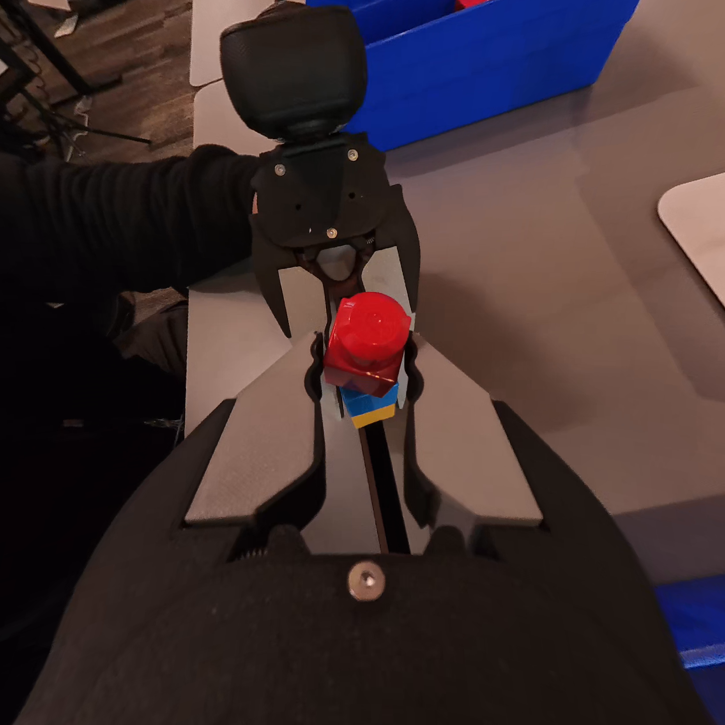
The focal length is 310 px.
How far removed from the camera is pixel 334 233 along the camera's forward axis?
17.8 cm

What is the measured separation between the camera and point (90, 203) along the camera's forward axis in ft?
0.948

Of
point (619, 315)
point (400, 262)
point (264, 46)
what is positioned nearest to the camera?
point (264, 46)

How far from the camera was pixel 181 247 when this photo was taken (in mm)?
312

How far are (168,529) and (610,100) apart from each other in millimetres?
497

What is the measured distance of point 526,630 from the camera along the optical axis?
1.73 inches

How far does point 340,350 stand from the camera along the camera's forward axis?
124 mm

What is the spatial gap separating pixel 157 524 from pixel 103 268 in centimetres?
36.4

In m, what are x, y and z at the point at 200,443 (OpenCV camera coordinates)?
(-0.040, 0.020, 0.079)

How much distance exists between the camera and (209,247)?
316mm

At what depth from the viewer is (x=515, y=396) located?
239mm

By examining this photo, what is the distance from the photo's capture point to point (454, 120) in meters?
0.340

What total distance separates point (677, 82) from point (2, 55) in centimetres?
94.9

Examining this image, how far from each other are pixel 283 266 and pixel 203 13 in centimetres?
74.7

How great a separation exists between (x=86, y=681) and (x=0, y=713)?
0.459 meters

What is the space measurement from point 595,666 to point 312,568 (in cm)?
4.1

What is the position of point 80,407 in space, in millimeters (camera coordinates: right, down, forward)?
(-310, 49, 348)

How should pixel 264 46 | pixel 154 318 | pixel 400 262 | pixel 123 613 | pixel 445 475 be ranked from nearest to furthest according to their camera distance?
pixel 123 613
pixel 445 475
pixel 264 46
pixel 400 262
pixel 154 318

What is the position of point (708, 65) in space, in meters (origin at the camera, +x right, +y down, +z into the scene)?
(0.347, -0.297, 0.314)

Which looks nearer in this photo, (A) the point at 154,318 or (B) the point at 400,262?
(B) the point at 400,262

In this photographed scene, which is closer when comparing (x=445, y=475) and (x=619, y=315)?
(x=445, y=475)

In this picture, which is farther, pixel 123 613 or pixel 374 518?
pixel 374 518

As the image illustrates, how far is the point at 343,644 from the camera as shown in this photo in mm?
43
